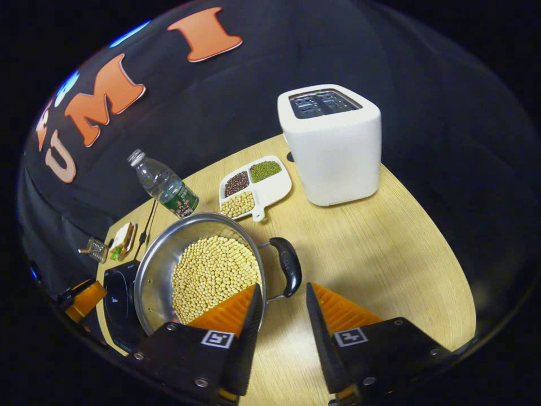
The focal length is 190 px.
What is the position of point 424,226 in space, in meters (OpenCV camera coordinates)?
(0.214, 0.030, 0.191)

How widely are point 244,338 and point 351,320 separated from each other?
6.0 cm

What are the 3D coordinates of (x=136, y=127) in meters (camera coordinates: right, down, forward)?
(-0.487, -0.330, 0.491)

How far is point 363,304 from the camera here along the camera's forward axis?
0.535 feet

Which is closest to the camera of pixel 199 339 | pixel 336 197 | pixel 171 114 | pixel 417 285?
pixel 199 339

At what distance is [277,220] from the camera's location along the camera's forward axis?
29.8cm

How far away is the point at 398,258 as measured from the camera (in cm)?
18.2

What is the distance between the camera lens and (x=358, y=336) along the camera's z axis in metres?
0.05

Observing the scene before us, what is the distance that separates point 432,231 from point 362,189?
0.13m

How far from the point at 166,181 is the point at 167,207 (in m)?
0.05

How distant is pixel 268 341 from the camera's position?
0.551 feet

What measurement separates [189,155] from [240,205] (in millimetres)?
442

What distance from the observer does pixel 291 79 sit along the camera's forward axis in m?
0.48

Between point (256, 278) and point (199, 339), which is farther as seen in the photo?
point (256, 278)

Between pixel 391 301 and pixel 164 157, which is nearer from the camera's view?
pixel 391 301

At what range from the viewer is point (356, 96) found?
8.04 inches

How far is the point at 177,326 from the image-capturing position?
0.06 m
